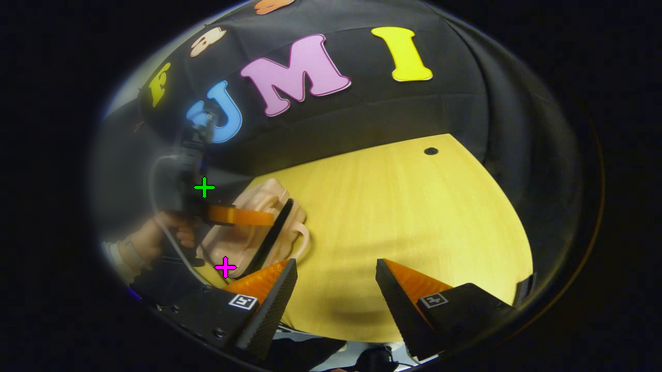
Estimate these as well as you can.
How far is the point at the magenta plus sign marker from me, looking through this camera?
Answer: About 246 mm.
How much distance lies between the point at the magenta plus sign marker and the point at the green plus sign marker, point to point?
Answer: About 834 mm.
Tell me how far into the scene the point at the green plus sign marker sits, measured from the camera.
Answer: Estimated at 808 mm.
